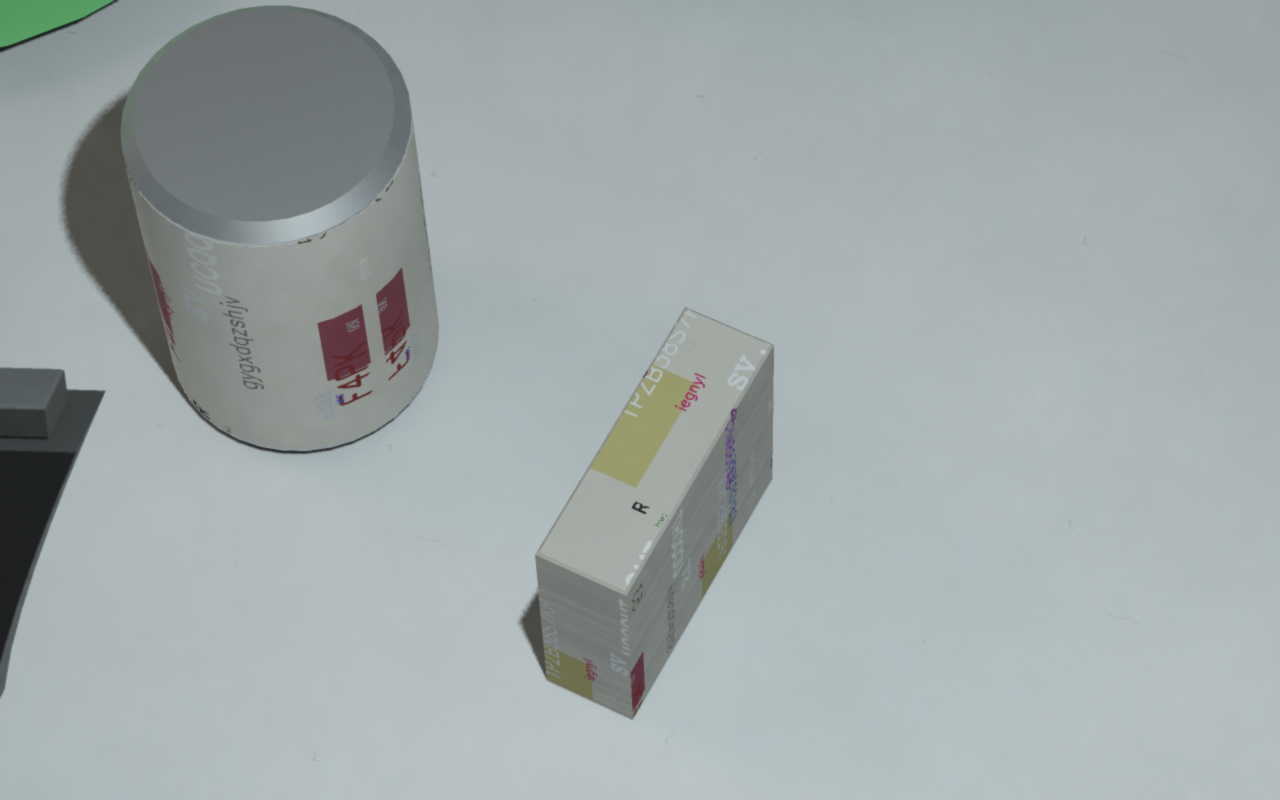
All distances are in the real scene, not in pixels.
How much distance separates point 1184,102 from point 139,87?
12.17 inches

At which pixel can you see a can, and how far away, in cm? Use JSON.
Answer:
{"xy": [284, 225], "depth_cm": 95.9}

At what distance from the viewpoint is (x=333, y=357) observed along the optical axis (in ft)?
3.316

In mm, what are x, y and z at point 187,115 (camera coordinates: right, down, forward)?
(-114, -72, 976)

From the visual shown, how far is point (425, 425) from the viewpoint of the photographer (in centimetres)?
105.5

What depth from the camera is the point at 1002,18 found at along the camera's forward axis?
1122 mm

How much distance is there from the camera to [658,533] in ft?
3.138

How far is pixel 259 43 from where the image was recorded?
98.7cm

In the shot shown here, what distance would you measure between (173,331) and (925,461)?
0.674ft

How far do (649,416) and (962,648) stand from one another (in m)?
0.111

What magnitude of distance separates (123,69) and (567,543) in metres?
0.248

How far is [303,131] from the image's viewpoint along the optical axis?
97.2 cm

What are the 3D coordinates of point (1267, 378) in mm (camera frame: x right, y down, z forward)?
(172, -6, 1057)

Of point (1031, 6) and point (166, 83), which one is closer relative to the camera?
point (166, 83)

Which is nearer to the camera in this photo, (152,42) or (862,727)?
(862,727)

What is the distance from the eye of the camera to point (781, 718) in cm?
100.7

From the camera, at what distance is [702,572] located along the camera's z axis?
39.87 inches
